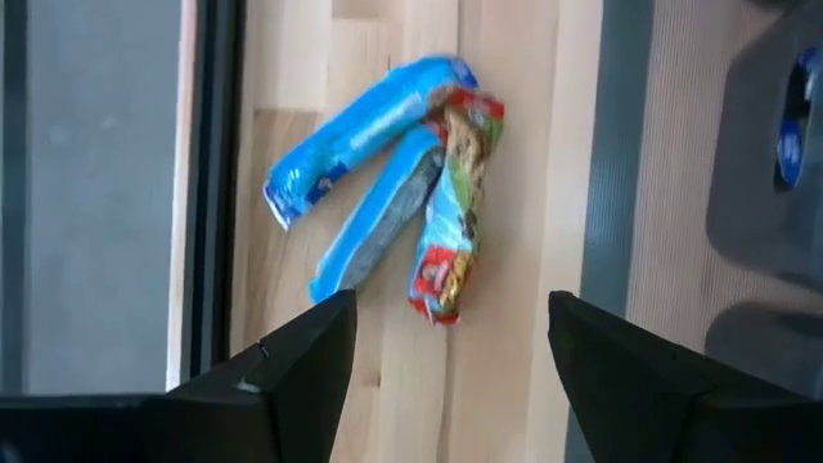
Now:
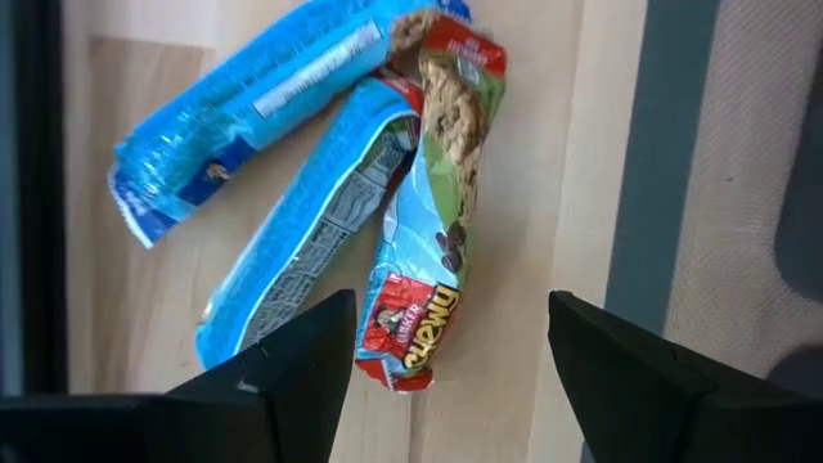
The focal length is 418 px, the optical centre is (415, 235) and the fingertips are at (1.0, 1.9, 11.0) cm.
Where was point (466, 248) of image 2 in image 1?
[477, 226]
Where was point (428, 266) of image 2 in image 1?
[453, 237]
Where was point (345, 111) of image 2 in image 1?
[401, 144]
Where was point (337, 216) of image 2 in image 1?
[397, 208]
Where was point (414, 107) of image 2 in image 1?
[442, 140]
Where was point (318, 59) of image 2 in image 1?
[386, 115]
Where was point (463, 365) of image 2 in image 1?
[481, 312]
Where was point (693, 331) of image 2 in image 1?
[650, 295]
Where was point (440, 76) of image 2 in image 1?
[457, 121]
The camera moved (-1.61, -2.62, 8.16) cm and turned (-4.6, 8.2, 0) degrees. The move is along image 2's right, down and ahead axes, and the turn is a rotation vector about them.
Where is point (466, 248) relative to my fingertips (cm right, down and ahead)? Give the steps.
Match in image 1: (477, 226)
Lens distortion: small
Corrected for the turn = (477, 226) rotated by (4.6, -8.2, 0) degrees = (417, 193)
Shift in y = 193 − 248 = -55 px
Pixels from centre = 193 − 235 = -42 px
Depth = (focal length × move down − pixels from centre × move ahead) ÷ shift = (418 × (-2.62) − (-42) × 8.16) ÷ (-55) = (-1095.16 − (-342.72)) ÷ (-55) = -752.44 ÷ (-55) = 13.7 cm
Right of the camera = (x − centre x) × depth ÷ focal length = (466 − 415) × 13.7 ÷ 418 = 1.7 cm
Down from the camera = (y − centre y) × depth ÷ focal length = (248 − 235) × 13.7 ÷ 418 = 0.4 cm
From the fingertips = (right, down, depth) − fingertips = (1.7, 0.4, 13.7) − (1.0, 1.9, 11.0) = (0.7, -1.5, 2.7) cm
Is that point where the fingertips would close? no
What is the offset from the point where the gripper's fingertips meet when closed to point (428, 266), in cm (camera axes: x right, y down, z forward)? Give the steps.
Match in image 1: (453, 237)
Lens distortion: small
Corrected for the turn = (453, 237) rotated by (4.6, -8.2, 0) degrees = (393, 203)
Shift in y = 203 − 266 = -63 px
Pixels from centre = 203 − 235 = -32 px
Depth = (focal length × move down − pixels from centre × move ahead) ÷ shift = (418 × (-2.62) − (-32) × 8.16) ÷ (-63) = (-1095.16 − (-261.12)) ÷ (-63) = -834.04 ÷ (-63) = 13.2 cm
Right of the camera = (x − centre x) × depth ÷ focal length = (428 − 415) × 13.2 ÷ 418 = 0.4 cm
Down from the camera = (y − centre y) × depth ÷ focal length = (266 − 235) × 13.2 ÷ 418 = 1.0 cm
From the fingertips = (right, down, depth) − fingertips = (0.4, 1.0, 13.2) − (1.0, 1.9, 11.0) = (-0.6, -0.9, 2.2) cm
Is that point where the fingertips would close? no
